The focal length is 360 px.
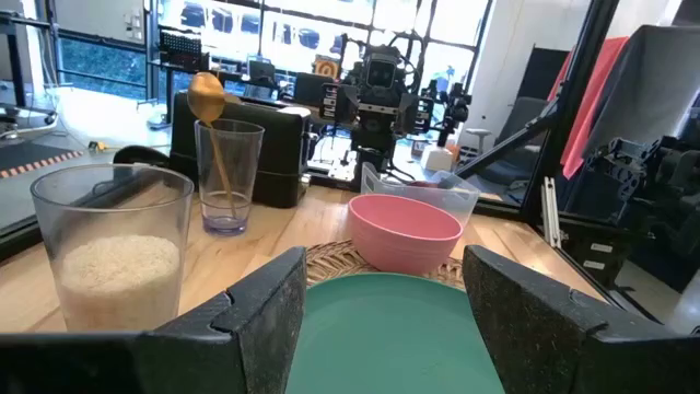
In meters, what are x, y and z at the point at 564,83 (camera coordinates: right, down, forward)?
(0.419, -0.231, 0.695)

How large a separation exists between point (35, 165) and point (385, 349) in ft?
11.365

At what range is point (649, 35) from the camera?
294.5 centimetres

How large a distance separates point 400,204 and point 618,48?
12.761 feet

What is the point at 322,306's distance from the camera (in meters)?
0.329

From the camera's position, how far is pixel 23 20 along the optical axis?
3489mm

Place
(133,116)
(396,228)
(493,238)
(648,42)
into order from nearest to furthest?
(396,228)
(493,238)
(648,42)
(133,116)

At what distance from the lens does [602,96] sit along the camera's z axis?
3223 millimetres

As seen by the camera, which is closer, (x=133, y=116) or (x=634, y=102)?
(x=634, y=102)

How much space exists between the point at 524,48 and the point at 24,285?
5395 millimetres

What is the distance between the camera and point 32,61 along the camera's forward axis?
12.773ft

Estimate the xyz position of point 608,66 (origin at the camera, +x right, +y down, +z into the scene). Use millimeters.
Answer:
(2390, -1258, 3280)

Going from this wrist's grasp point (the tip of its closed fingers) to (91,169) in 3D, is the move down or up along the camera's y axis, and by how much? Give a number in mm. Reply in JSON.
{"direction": "up", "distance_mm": 41}

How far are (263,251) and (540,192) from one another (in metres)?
0.599

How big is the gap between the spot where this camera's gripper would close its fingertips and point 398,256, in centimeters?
30.9

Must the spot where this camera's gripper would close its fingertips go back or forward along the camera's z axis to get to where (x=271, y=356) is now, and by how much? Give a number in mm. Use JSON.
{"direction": "back", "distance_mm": 36}

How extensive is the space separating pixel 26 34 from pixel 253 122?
15.681ft

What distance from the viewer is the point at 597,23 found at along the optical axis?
648 millimetres

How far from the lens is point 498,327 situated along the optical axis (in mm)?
85

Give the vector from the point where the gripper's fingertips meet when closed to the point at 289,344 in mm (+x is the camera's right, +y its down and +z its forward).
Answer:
(-26, 16, -23)

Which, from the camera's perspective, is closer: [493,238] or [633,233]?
[493,238]

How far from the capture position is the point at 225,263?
1.382ft

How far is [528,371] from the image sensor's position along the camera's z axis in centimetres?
7.3

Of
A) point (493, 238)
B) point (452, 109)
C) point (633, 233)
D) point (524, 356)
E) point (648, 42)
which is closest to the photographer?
point (524, 356)

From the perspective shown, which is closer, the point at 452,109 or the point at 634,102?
the point at 452,109

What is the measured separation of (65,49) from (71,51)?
78 mm

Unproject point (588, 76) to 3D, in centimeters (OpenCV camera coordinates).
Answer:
(45.5, -24.1, 67.8)
